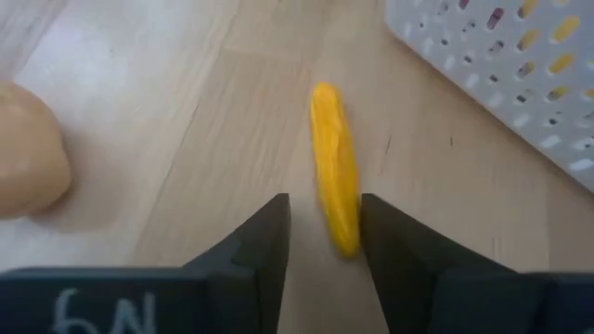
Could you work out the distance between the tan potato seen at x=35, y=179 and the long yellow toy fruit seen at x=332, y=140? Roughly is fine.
10 centimetres

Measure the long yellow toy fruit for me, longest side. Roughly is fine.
6 centimetres

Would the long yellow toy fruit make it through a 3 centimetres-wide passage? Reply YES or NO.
YES

